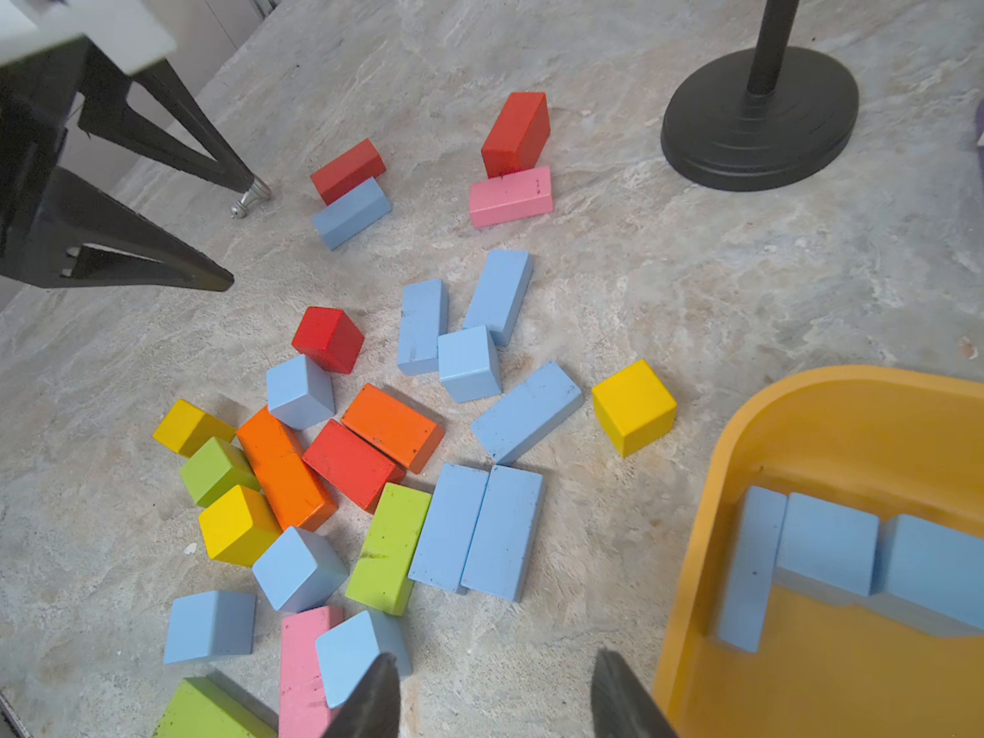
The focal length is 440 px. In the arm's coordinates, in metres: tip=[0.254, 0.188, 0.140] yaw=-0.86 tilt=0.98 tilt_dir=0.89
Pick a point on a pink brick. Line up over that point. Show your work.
Pink brick: pixel (517, 195)
Where the gripper would land: (571, 671)
Error right in the image ≈ -0.016 m
Error up in the image ≈ 0.285 m
Image right, in the arm's axes = (cos(yaw), sin(yaw)) = (cos(-0.86), sin(-0.86)) = (0.652, -0.758)
Image up, in the arm's axes = (-sin(yaw), cos(yaw)) = (0.758, 0.652)
Move = error right × image right + error up × image up = -0.016 × (0.652, -0.758) + 0.285 × (0.758, 0.652) = (0.206, 0.198) m
Target = tip + move = (0.254, 0.188) + (0.206, 0.198) = (0.460, 0.386) m
Distance to move = √(0.206² + 0.198²) = 0.286 m
Lined up before the move (within 0.02 m)? 0.286 ≥ 0.02, so no
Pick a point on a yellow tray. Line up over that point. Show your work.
Yellow tray: pixel (859, 703)
Where the gripper would land: (571, 671)
Error right in the image ≈ 0.111 m
Error up in the image ≈ -0.010 m
Image right, in the arm's axes = (cos(yaw), sin(yaw)) = (cos(-0.86), sin(-0.86)) = (0.652, -0.758)
Image up, in the arm's axes = (-sin(yaw), cos(yaw)) = (0.758, 0.652)
Move = error right × image right + error up × image up = 0.111 × (0.652, -0.758) + (-0.010) × (0.758, 0.652) = (0.065, -0.091) m
Target = tip + move = (0.254, 0.188) + (0.065, -0.091) = (0.319, 0.097) m
Distance to move = √(0.065² + (-0.091)²) = 0.112 m
Lined up before the move (within 0.02 m)? 0.112 ≥ 0.02, so no
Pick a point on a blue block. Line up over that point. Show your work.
Blue block: pixel (543, 401)
Where the gripper would land: (571, 671)
Error right in the image ≈ -0.004 m
Error up in the image ≈ 0.124 m
Image right, in the arm's axes = (cos(yaw), sin(yaw)) = (cos(-0.86), sin(-0.86)) = (0.652, -0.758)
Image up, in the arm's axes = (-sin(yaw), cos(yaw)) = (0.758, 0.652)
Move = error right × image right + error up × image up = -0.004 × (0.652, -0.758) + 0.124 × (0.758, 0.652) = (0.091, 0.084) m
Target = tip + move = (0.254, 0.188) + (0.091, 0.084) = (0.345, 0.272) m
Distance to move = √(0.091² + 0.084²) = 0.124 m
Lined up before the move (within 0.02 m)? 0.124 ≥ 0.02, so no
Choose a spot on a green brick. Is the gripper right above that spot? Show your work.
Green brick: pixel (209, 733)
Where the gripper would land: (571, 671)
Error right in the image ≈ -0.183 m
Error up in the image ≈ -0.027 m
Image right, in the arm's axes = (cos(yaw), sin(yaw)) = (cos(-0.86), sin(-0.86)) = (0.652, -0.758)
Image up, in the arm's axes = (-sin(yaw), cos(yaw)) = (0.758, 0.652)
Move = error right × image right + error up × image up = -0.183 × (0.652, -0.758) + (-0.027) × (0.758, 0.652) = (-0.140, 0.121) m
Target = tip + move = (0.254, 0.188) + (-0.140, 0.121) = (0.114, 0.309) m
Distance to move = √((-0.140)² + 0.121²) = 0.185 m
Lined up (within 0.02 m)? 0.185 ≥ 0.02, so no
